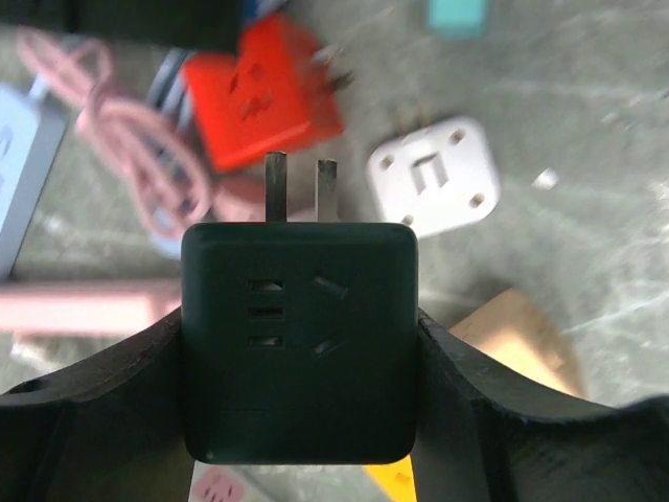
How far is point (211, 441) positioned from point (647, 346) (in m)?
0.252

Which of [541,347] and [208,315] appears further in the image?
[541,347]

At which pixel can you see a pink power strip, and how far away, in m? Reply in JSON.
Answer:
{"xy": [64, 307], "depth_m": 0.313}

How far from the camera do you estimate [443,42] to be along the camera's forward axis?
0.813 ft

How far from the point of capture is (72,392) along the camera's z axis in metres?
0.070

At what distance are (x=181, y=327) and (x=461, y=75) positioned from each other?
0.212 meters

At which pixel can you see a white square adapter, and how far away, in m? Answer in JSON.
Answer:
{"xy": [432, 176], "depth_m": 0.251}

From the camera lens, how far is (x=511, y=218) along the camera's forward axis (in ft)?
0.847

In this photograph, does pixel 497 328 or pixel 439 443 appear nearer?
pixel 439 443

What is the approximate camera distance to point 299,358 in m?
0.105

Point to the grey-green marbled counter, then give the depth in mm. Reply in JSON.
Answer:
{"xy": [617, 209], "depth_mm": 242}

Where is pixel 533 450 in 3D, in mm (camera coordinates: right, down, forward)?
(24, 24, 54)

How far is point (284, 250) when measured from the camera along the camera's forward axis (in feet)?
0.340

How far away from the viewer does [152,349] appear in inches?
3.75

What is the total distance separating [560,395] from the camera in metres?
0.075

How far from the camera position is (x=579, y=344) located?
0.863ft

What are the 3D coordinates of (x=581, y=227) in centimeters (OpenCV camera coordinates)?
(13.6, -1.3, 24.9)

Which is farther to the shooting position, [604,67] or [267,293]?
[604,67]

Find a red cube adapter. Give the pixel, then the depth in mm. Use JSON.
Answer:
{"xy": [262, 88], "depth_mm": 222}

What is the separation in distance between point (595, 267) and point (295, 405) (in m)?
0.214

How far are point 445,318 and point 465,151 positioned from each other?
4.08 inches
